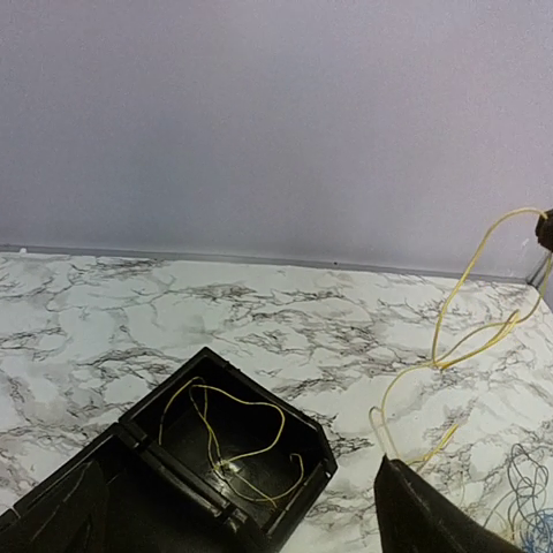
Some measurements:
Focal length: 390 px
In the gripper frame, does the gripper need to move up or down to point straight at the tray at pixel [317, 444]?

down

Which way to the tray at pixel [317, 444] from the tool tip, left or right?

right

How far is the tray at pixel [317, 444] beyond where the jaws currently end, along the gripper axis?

19cm

